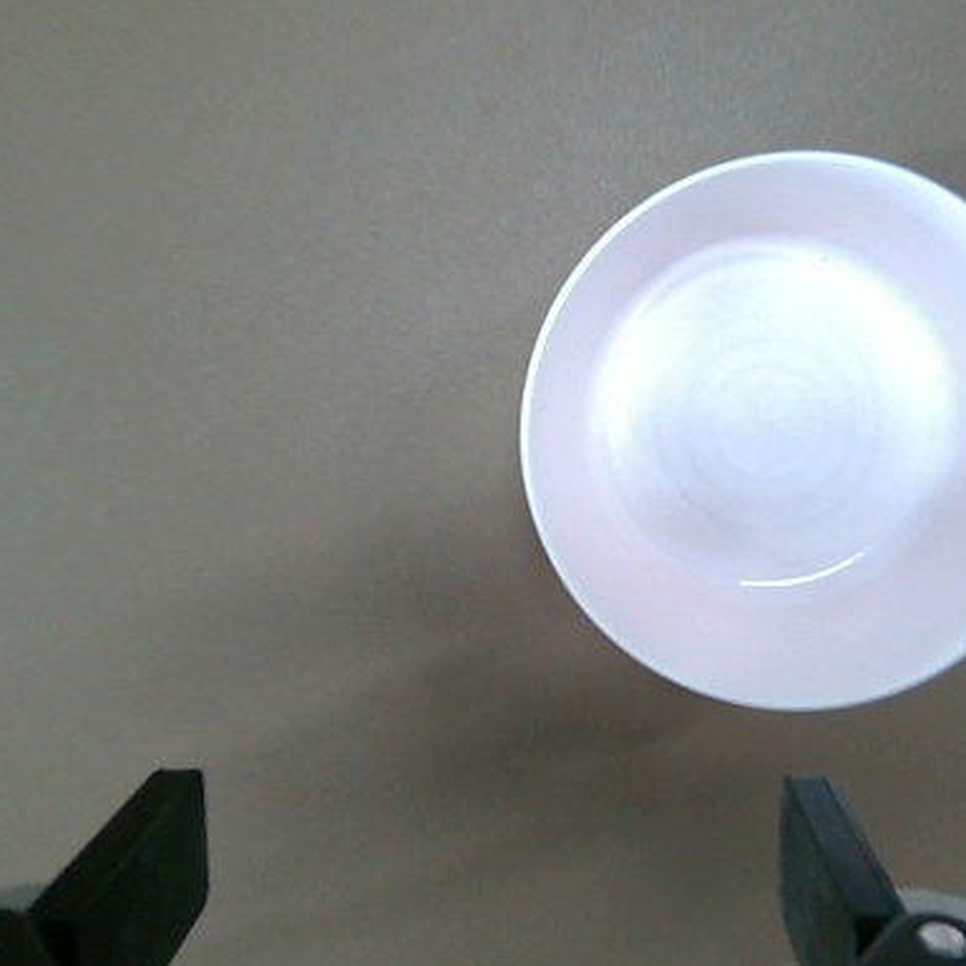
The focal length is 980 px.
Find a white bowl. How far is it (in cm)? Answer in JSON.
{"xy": [806, 388], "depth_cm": 24.7}
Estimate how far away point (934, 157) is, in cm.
24.2
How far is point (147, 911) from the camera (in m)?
0.129
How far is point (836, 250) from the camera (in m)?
0.236
